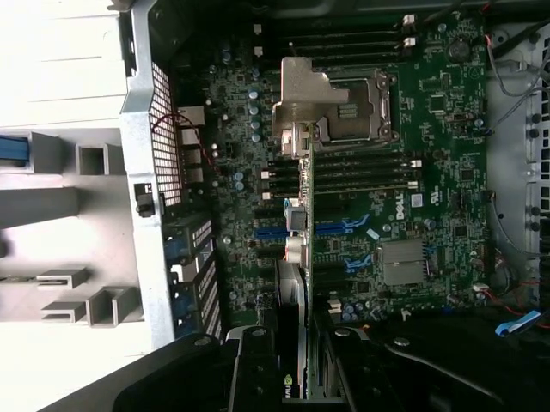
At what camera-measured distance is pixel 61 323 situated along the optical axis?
1.222 feet

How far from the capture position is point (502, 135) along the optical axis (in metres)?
0.357

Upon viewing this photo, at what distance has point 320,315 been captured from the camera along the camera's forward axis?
0.426 ft

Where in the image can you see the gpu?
[303,224]

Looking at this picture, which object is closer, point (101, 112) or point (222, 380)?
point (222, 380)

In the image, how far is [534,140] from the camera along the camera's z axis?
35.7 centimetres

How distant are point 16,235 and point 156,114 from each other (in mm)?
234

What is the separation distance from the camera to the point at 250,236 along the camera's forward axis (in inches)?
13.71

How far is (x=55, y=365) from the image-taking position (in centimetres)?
37.6

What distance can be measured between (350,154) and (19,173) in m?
0.318

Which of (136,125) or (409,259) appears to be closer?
(136,125)

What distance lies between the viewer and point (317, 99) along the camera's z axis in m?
0.119

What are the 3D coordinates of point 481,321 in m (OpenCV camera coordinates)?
(0.201, 0.108, 0.325)

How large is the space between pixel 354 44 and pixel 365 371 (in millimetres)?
322

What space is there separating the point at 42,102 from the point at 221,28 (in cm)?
20.2

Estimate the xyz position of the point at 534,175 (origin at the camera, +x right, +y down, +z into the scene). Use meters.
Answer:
(0.279, -0.037, 0.358)

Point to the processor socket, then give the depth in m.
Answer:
(354, 106), 0.333 m

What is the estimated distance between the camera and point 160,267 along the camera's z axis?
197 millimetres

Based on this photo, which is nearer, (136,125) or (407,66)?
(136,125)
